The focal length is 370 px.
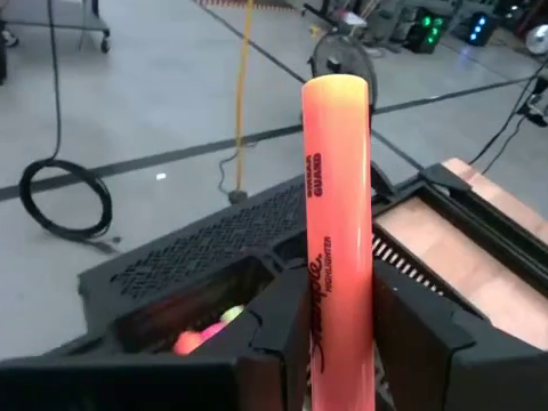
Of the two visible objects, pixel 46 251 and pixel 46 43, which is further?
pixel 46 43

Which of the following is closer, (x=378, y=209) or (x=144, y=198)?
(x=378, y=209)

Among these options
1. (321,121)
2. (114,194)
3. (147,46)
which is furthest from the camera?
(147,46)

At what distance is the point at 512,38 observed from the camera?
16.723 ft

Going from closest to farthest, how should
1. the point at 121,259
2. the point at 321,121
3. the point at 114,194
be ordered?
the point at 321,121, the point at 121,259, the point at 114,194

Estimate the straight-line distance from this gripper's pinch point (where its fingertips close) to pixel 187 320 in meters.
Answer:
0.167

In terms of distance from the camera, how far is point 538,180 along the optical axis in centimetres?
258.9

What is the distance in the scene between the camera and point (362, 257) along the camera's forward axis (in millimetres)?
91

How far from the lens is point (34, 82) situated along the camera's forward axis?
195.6 cm

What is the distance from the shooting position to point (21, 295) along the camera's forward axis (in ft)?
3.721

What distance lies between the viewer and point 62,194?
4.736 feet

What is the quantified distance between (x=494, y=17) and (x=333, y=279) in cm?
585.9

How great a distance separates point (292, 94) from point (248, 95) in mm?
346

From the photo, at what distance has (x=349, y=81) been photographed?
0.306 ft

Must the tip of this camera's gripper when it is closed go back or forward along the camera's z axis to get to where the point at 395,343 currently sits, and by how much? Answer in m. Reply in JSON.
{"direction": "back", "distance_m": 0.028}

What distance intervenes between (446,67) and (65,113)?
3.890m

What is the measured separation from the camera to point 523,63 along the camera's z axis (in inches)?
194.15

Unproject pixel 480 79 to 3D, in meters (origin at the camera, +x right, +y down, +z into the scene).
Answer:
(2.367, -1.450, 4.067)

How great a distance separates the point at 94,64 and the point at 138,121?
632mm

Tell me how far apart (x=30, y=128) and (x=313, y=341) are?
1964 millimetres

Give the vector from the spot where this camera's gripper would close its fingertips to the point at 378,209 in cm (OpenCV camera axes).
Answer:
(9.9, -1.6, 29.9)

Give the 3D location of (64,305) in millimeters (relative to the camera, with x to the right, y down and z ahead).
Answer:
(-621, 298, 1138)

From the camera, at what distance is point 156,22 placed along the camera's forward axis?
2.950 m

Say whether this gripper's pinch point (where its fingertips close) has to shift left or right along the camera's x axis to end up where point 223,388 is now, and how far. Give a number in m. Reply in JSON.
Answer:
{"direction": "left", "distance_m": 0.023}

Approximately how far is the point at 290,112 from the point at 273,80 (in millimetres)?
437

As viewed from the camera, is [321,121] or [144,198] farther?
[144,198]

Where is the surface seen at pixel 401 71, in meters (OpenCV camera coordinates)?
(1.269, -1.335, 3.595)
